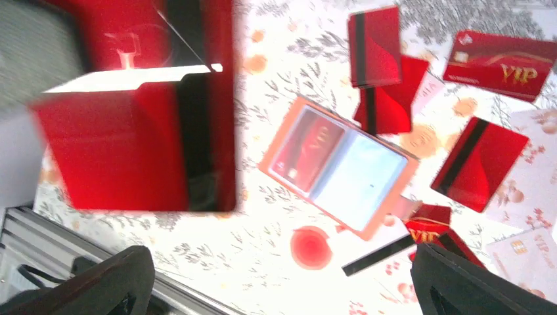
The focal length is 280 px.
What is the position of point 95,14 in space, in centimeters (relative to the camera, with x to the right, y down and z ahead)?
(-4.1, -3.3, 6.2)

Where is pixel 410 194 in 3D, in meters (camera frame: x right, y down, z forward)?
(0.142, 0.037, 0.305)

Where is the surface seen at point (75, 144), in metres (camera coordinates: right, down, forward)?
(-0.055, -0.004, 0.075)

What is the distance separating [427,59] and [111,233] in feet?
1.673

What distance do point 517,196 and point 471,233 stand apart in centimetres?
5.6

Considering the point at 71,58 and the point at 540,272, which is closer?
the point at 71,58

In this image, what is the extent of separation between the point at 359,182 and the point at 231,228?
0.588 feet

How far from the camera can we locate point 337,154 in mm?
321

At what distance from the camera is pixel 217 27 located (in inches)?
2.54

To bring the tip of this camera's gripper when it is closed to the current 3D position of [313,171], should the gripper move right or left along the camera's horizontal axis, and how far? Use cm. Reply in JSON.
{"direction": "right", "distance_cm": 3.8}

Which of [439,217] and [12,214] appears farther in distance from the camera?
[12,214]

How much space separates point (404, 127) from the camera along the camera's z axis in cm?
30.5

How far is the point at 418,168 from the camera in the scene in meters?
0.302

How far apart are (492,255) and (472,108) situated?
14.9 cm

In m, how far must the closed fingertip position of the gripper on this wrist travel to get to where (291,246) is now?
0.263

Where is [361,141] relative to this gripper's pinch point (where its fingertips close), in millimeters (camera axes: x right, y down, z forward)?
(89, -55, 217)

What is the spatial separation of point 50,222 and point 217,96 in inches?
23.70

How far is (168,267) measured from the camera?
0.411 meters

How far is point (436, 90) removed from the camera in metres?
0.298

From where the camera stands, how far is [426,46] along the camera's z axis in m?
0.303

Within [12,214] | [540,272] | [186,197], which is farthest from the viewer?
[12,214]

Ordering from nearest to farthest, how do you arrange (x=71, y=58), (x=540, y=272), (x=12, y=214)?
1. (x=71, y=58)
2. (x=540, y=272)
3. (x=12, y=214)

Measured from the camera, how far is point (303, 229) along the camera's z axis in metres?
0.344

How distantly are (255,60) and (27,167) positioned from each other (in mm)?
509

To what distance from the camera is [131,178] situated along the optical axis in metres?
0.080

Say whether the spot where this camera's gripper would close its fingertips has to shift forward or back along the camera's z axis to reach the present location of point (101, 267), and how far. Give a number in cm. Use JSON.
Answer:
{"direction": "back", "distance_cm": 2.0}

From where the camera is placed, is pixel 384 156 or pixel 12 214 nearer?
pixel 384 156
